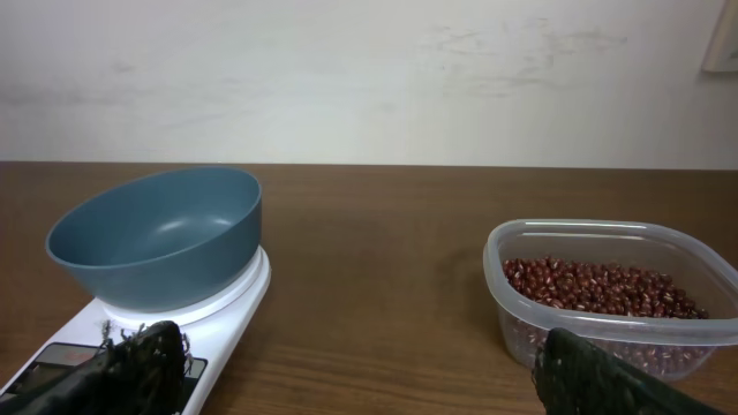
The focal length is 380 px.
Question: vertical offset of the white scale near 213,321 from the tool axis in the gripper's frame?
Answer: down 143 mm

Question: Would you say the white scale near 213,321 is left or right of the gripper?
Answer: left

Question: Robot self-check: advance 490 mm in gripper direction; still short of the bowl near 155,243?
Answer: no

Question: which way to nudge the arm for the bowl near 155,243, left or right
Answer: left

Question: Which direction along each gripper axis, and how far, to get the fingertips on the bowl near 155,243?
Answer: left 214 mm, down 119 mm, forward 253 mm

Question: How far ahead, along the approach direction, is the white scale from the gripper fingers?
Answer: approx. 168 mm

